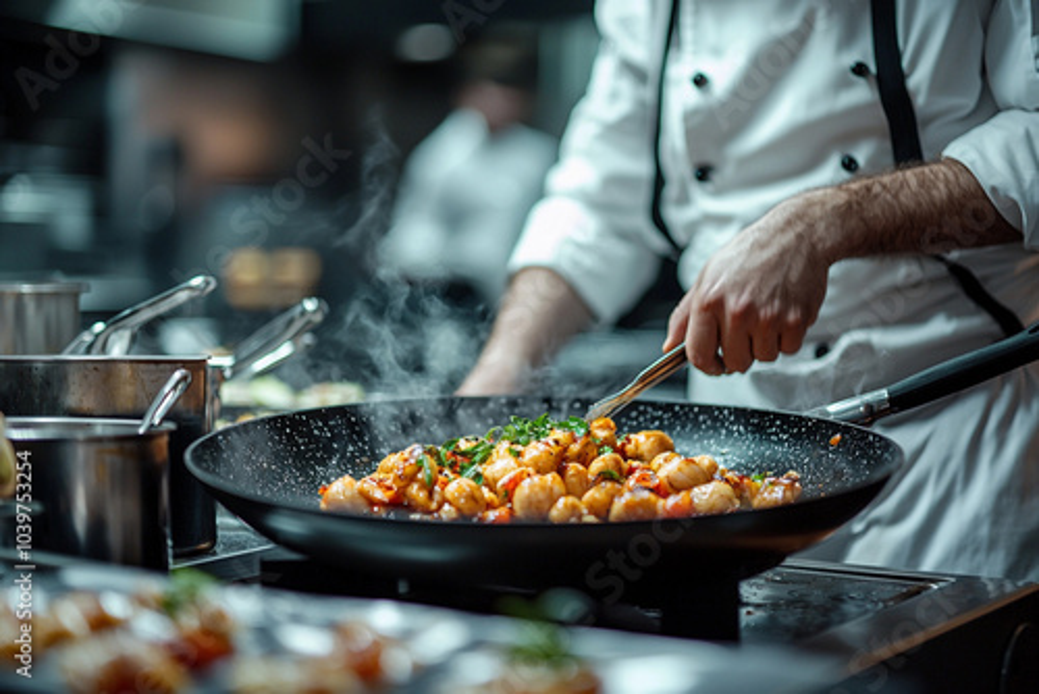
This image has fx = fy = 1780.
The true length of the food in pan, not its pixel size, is 0.32 m.
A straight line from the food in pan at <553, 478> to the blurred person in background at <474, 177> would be 2.57 m long.
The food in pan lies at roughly 1.16 m from the camera.
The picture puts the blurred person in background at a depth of 3.69 m.
